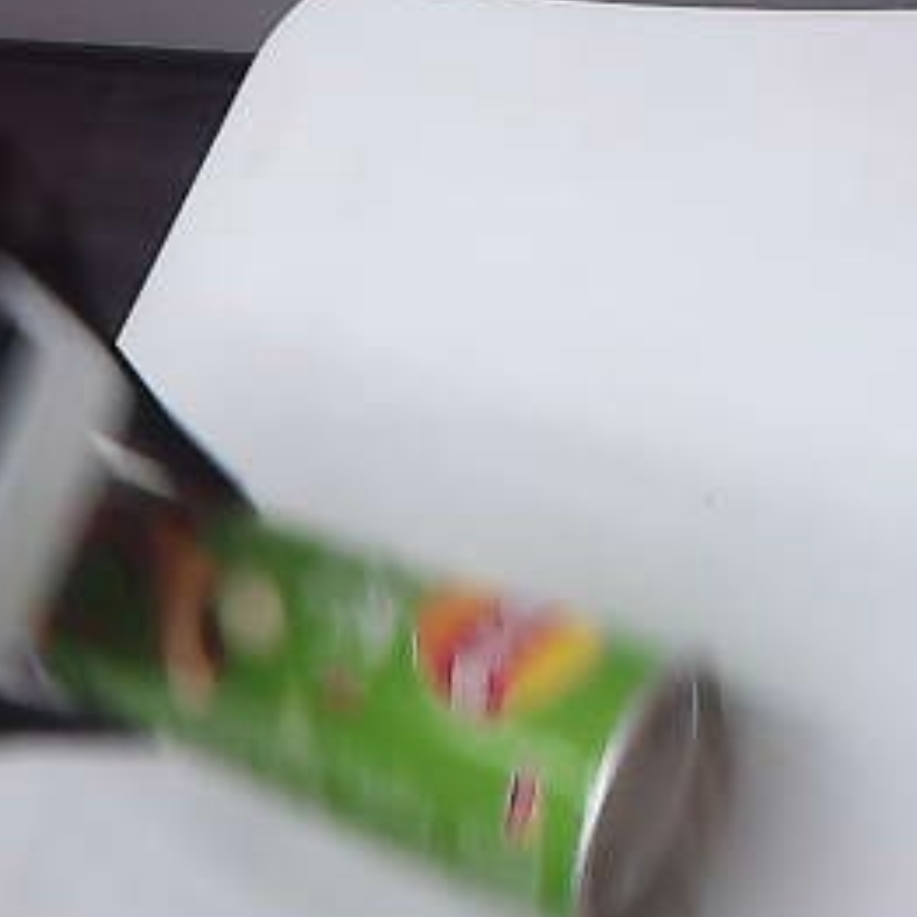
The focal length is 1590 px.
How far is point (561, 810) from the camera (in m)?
0.308
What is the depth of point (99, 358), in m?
0.307
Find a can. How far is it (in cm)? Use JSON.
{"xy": [526, 747], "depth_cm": 31.6}
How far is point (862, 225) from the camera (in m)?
0.434
